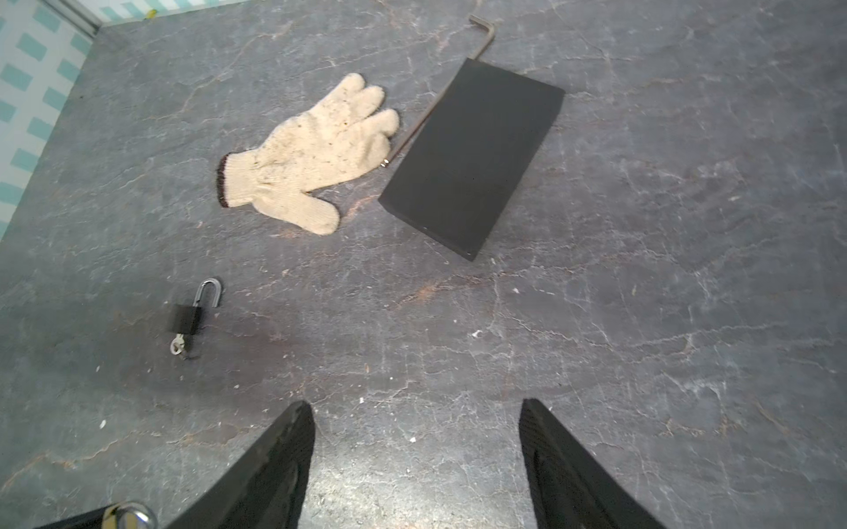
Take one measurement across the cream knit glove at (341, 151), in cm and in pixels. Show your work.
Actual span ≈ 18.4 cm
Opposite edges: (256, 209), (397, 115)
Apparent span = √((397 − 256)² + (209 − 115)²) = 169 px
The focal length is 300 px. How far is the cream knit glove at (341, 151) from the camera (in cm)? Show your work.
Distance from the camera = focal length × actual span ÷ apparent span = 300 × 18.4 ÷ 169 = 32.7 cm
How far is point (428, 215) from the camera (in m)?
0.257
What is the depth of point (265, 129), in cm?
36.9
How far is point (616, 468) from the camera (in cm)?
20.3
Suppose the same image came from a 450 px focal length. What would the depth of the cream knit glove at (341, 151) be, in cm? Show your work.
Distance from the camera = focal length × actual span ÷ apparent span = 450 × 18.4 ÷ 169 = 49.0 cm
